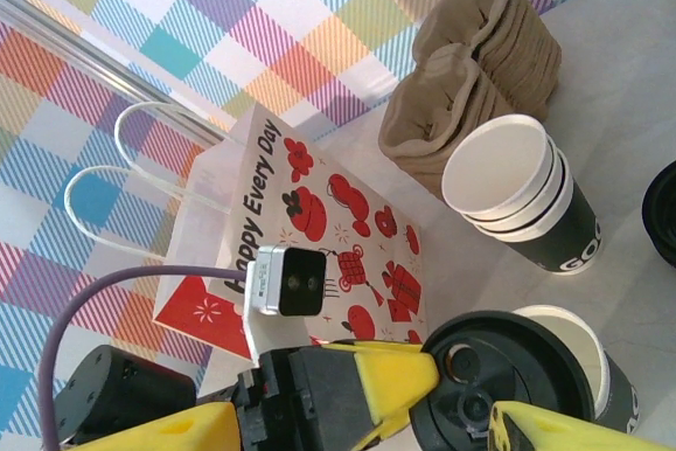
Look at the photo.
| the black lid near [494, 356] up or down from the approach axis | down |
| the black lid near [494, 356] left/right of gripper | right |
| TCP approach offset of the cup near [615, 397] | 147 millimeters |
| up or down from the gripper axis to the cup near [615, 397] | down |
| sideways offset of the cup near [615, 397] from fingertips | 160 millimeters to the right |
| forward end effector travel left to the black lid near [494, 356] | 98 millimeters |
